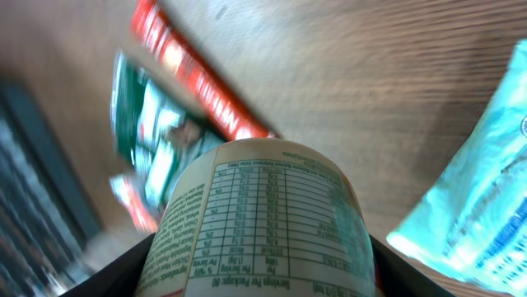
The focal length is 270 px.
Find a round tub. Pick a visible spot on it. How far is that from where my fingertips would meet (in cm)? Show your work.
Where the fingertips would meet: pixel (260, 245), depth: about 9.5 cm
Round tub: pixel (263, 209), depth: about 6.7 cm
Ahead = object depth - fingertip depth = 6.7 - 9.5 = -2.8 cm
Right of the fingertips: about 0.1 cm
Down from the fingertips: about -1.9 cm
Total distance = sqrt(ahead^2 + right^2 + down^2) = sqrt((-2.8)^2 + 0.1^2 + (-1.9)^2) = 3.4 cm
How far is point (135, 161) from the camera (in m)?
0.317
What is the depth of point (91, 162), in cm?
39.0
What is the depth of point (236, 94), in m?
0.206
